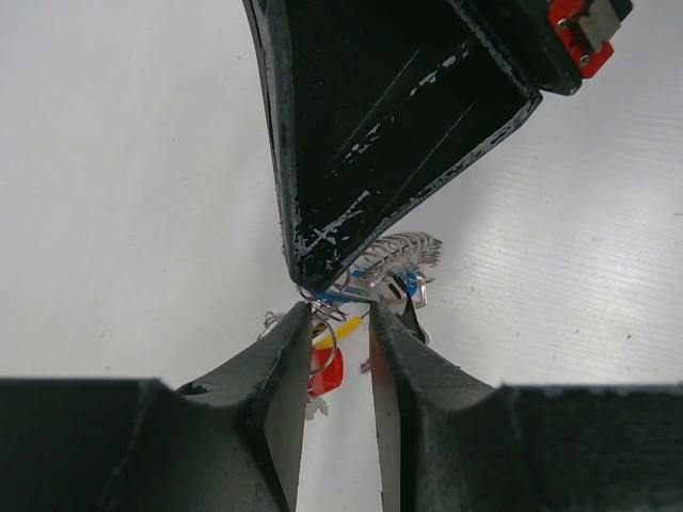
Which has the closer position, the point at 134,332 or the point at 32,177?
the point at 134,332

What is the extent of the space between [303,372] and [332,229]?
3.9 cm

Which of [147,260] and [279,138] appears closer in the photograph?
[279,138]

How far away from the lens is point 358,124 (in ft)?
0.338

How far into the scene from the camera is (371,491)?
27.8cm

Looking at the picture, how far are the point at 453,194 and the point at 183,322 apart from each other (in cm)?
22.6

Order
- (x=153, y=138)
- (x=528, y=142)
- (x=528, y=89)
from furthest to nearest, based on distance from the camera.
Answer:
1. (x=153, y=138)
2. (x=528, y=142)
3. (x=528, y=89)

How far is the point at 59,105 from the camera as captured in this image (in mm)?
385

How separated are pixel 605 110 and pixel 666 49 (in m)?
0.055

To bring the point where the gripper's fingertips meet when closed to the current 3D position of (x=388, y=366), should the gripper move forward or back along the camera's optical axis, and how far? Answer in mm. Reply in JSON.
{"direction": "back", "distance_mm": 61}

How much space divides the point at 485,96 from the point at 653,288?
0.757ft

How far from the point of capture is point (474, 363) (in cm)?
27.5

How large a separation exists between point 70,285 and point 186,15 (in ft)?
0.844

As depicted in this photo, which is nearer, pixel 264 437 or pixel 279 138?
pixel 264 437

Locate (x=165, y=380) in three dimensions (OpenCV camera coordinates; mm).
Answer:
(-137, 93, 323)

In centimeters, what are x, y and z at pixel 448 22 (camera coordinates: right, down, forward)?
(2.3, -5.1, 8.9)

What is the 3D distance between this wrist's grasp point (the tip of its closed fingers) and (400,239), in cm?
15.2

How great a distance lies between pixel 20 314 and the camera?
0.362 meters

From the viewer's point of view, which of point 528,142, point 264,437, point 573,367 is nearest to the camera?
point 264,437

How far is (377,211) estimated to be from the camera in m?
0.117

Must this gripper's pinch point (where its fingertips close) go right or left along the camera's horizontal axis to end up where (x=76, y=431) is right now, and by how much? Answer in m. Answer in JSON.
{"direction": "left", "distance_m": 0.021}

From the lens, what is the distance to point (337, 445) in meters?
0.287

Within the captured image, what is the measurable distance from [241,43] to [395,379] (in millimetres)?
353

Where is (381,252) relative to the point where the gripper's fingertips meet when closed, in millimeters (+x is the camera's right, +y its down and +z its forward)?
(27, -23, 137)

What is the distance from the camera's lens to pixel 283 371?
8.5 centimetres

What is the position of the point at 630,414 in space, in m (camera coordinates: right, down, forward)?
(0.023, 0.012, 0.033)

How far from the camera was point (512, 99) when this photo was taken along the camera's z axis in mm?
98
